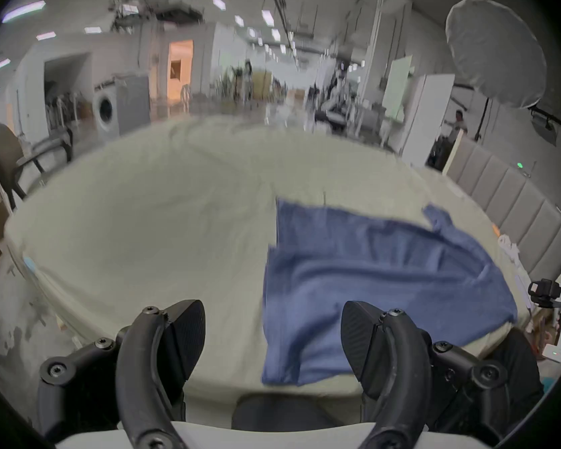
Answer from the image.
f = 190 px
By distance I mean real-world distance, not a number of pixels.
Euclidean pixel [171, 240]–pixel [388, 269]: 35.2 centimetres
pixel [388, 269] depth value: 28.2 centimetres
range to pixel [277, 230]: 31.7 centimetres
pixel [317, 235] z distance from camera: 32.2 centimetres
